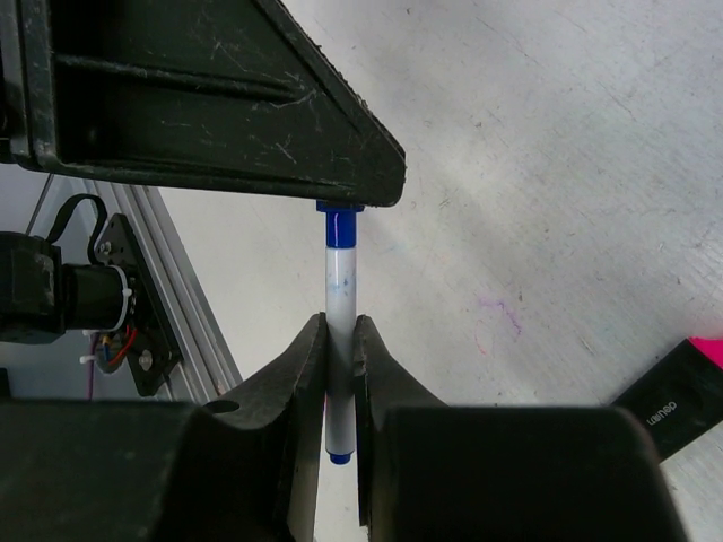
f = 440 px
Question: From this vantage point, how far off is the point at <57, 333>?
Answer: 37.2 cm.

Question: Could you work out the distance between the thin pen at <342, 282> and the point at <645, 245>?
Answer: 13.9 cm.

Question: How far from the camera would you say the thin pen at <342, 282> is?
Answer: 13.1 cm.

Question: I'd like to know the distance between the point at <57, 333> and the point at <303, 272>.
Answer: 23.3 cm.

Question: Tell me if the point at <303, 445> is farther away than the point at <303, 272>.
Answer: No.

Question: How far does the point at <338, 285> lie from the point of view of this shot?
Answer: 13.1 cm.

Question: how far is it the point at <122, 166> to the point at <624, 153>
Answer: 19.7 cm.

